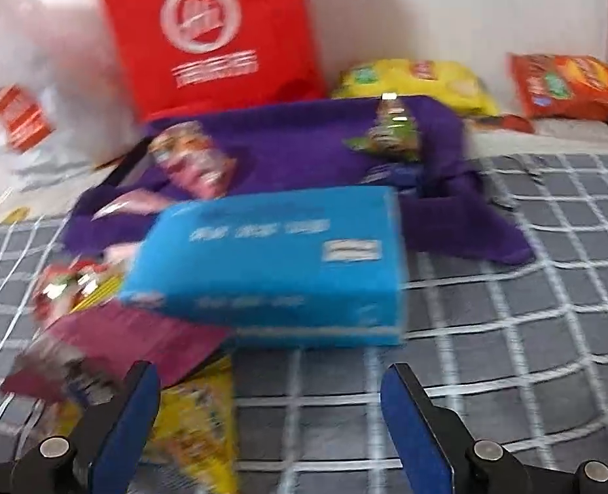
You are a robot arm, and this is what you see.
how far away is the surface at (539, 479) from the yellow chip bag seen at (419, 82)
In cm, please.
44.6 centimeters
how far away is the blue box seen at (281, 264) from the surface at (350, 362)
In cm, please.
6.9 centimeters
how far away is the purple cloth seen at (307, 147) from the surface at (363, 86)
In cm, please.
10.7 centimeters
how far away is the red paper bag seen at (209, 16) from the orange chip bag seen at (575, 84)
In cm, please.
45.5 centimeters
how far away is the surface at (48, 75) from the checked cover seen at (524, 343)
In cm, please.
53.7 centimeters
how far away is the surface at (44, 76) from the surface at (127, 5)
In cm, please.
13.2 centimeters
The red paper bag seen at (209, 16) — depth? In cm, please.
38.4 centimeters
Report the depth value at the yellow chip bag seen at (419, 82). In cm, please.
43.1 centimeters
